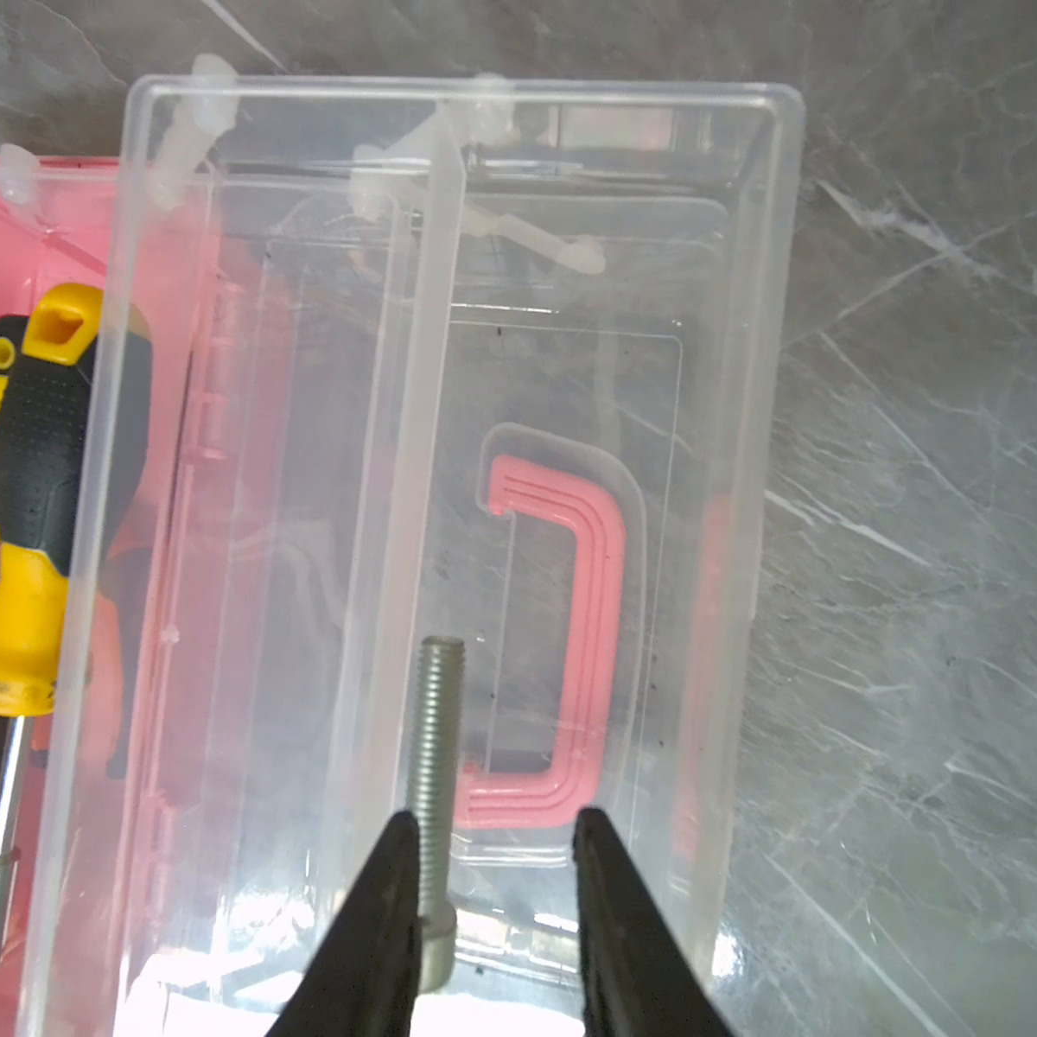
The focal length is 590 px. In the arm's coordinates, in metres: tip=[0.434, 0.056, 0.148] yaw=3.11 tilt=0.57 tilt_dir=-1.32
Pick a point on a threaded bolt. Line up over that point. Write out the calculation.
Threaded bolt: pixel (432, 779)
Where the gripper would land: (545, 681)
Error right in the image ≈ -0.012 m
Error up in the image ≈ 0.006 m, ignoring height (the point only appears below the landing spot because of the viewpoint)
Image right, in the arm's axes = (cos(yaw), sin(yaw)) = (cos(3.11), sin(3.11)) = (-1.000, 0.032)
Image up, in the arm's axes = (-sin(yaw), cos(yaw)) = (-0.032, -1.000)
Move = error right · image right + error up · image up = -0.012 · (-1.000, 0.032) + 0.006 · (-0.032, -1.000) = (0.012, -0.006) m
Target = tip + move = (0.434, 0.056) + (0.012, -0.006) = (0.446, 0.050) m
Distance to move = √(0.012² + (-0.006)²) = 0.013 m
Already lined up (within 0.02 m)? 0.013 < 0.02, so yes
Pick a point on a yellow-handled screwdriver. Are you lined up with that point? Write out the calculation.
Yellow-handled screwdriver: pixel (40, 351)
Where the gripper would land: (545, 681)
Error right in the image ≈ -0.119 m
Error up in the image ≈ 0.093 m
Image right, in the arm's axes = (cos(yaw), sin(yaw)) = (cos(3.11), sin(3.11)) = (-1.000, 0.032)
Image up, in the arm's axes = (-sin(yaw), cos(yaw)) = (-0.032, -1.000)
Move = error right · image right + error up · image up = -0.119 · (-1.000, 0.032) + 0.093 · (-0.032, -1.000) = (0.116, -0.097) m
Target = tip + move = (0.434, 0.056) + (0.116, -0.097) = (0.550, -0.041) m
Distance to move = √(0.116² + (-0.097)²) = 0.151 m
Lined up (within 0.02 m)? 0.151 ≥ 0.02, so no
